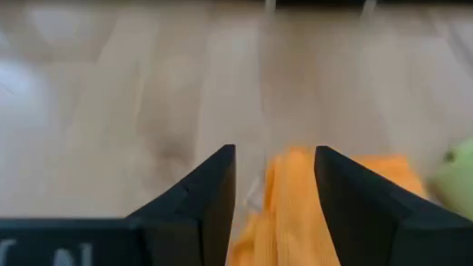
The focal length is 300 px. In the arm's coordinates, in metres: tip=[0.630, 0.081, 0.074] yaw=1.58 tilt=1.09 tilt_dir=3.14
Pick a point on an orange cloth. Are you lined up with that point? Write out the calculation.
Orange cloth: pixel (281, 249)
Spot straight below the gripper: (264, 226)
Offset right in the picture ≈ 0.008 m
Offset up in the picture ≈ -0.012 m
Picture right, in the arm's axes = (cos(yaw), sin(yaw)) = (cos(1.58), sin(1.58)) = (-0.009, 1.000)
Picture up, in the arm's axes = (-sin(yaw), cos(yaw)) = (-1.000, -0.009)
Move = offset right × picture right + offset up × picture up = 0.008 × (-0.009, 1.000) + (-0.012) × (-1.000, -0.009) = (0.012, 0.008) m
New position = tip + move = (0.630, 0.081) + (0.012, 0.008) = (0.642, 0.089) m
Length of the move = √(0.012² + 0.008²) = 0.014 m
Lined up (within 0.02 m)? 0.014 < 0.02, so yes
